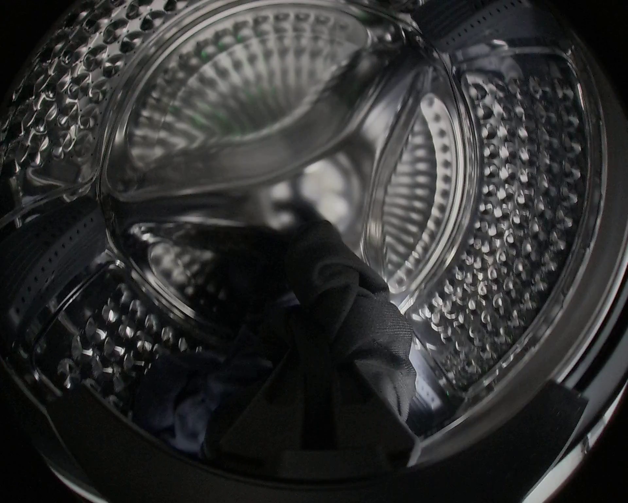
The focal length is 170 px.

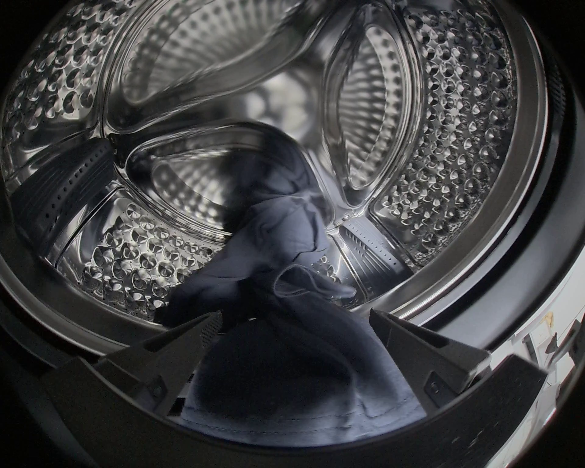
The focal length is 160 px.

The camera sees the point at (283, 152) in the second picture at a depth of 21 cm.
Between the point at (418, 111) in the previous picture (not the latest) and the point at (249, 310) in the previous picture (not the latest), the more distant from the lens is the point at (249, 310) in the previous picture (not the latest).
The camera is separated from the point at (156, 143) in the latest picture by 16 cm.
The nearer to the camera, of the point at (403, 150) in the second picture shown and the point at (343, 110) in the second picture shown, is the point at (343, 110) in the second picture shown.
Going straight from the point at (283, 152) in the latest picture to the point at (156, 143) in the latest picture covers 18 cm.
